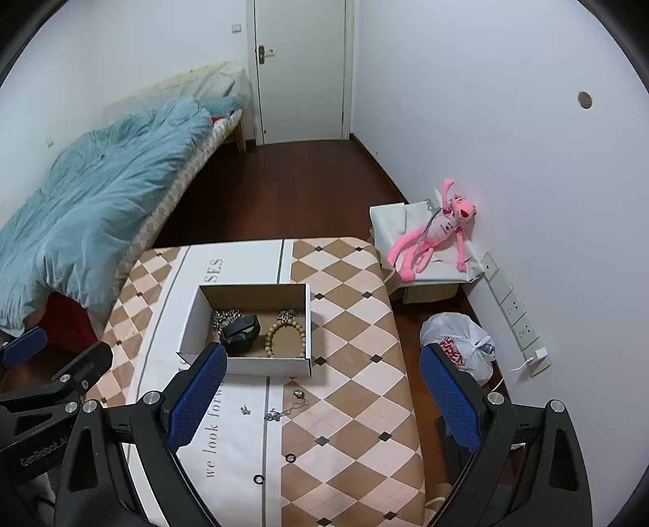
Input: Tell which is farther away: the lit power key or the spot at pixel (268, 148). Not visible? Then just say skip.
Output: skip
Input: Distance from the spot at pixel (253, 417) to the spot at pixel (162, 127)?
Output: Just about 1.524 meters.
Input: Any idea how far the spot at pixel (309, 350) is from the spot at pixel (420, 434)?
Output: About 0.613 meters.
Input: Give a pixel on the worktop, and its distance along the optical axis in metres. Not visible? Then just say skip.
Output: (349, 365), 0.354 meters
